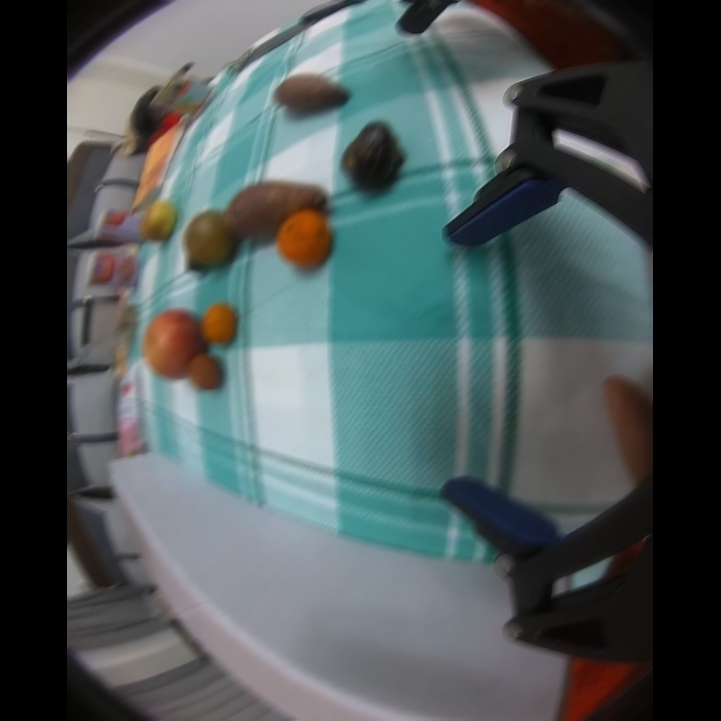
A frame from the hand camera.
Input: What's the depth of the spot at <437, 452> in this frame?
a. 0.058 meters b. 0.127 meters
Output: b
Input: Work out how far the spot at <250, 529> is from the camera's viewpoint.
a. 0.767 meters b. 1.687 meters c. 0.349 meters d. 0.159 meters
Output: d
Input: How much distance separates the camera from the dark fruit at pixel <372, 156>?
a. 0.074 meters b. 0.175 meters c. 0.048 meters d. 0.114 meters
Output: d
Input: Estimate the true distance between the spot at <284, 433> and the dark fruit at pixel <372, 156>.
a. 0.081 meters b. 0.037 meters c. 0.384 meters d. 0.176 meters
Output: d
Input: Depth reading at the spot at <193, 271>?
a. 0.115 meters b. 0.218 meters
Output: b
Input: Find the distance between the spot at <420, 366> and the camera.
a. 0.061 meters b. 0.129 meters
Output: b
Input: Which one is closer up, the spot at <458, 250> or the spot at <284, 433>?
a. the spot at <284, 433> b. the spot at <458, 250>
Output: b
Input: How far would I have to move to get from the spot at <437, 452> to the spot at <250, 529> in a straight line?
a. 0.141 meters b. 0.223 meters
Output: a
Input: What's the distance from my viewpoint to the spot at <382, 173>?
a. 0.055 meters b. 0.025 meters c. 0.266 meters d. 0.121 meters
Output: d
